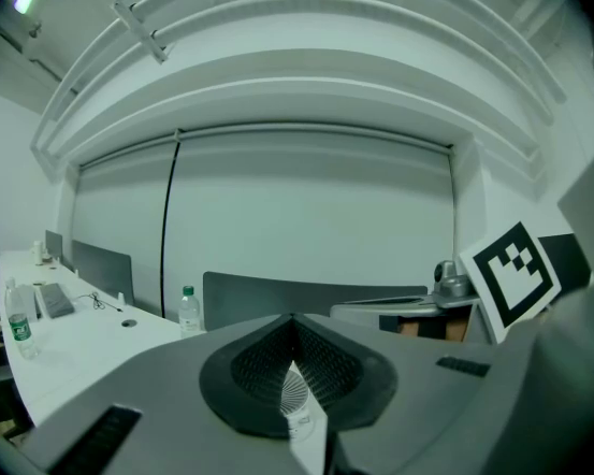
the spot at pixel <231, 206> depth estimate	808 millimeters
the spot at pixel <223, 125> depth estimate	815 millimeters
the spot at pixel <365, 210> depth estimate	773 millimeters
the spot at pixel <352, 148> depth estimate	783 millimeters
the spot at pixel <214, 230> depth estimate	810 millimeters
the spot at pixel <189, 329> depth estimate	391 millimeters
